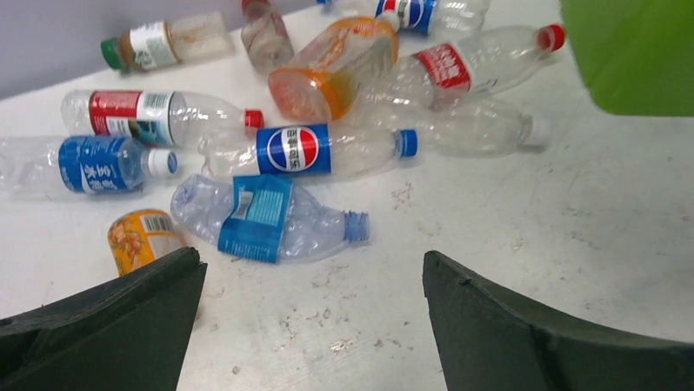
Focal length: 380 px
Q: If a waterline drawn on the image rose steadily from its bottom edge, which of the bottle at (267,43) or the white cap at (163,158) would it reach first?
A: the white cap
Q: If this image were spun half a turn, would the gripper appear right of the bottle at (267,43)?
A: no
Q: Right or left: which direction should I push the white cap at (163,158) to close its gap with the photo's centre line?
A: right
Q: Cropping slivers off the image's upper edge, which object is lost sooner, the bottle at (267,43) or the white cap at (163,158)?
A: the bottle
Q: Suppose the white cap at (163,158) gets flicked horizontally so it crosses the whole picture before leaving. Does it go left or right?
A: right
